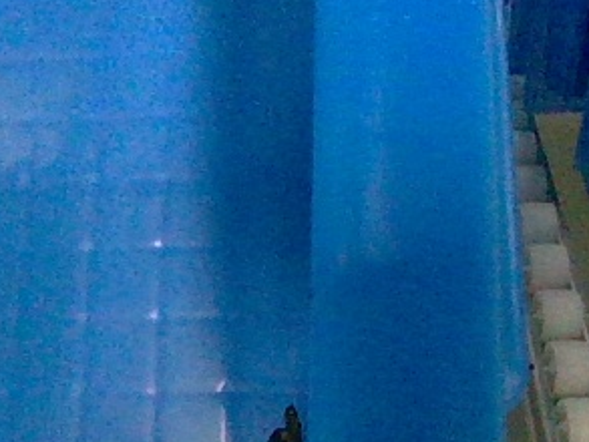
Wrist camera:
Q: So is the spot at x=111, y=274 further from the camera than 0.15m, would you say? (Y/N)
A: Y.
Q: Quick one: the spot at x=250, y=332 or the spot at x=421, y=398, which is farther out from the camera?
A: spot at x=250, y=332
Q: What is the distance between the camera and the spot at x=316, y=240? (in meters) Just the number.
A: 0.068
Q: How far back from the lens is the spot at x=288, y=382? (in meters) Just the number.
A: 0.259
Q: What's the distance to the spot at x=173, y=61 from the camera position? (in meters) Just the number.
A: 0.257
Q: Report the depth value at the spot at x=216, y=31. (in meters) Just the number.
A: 0.260
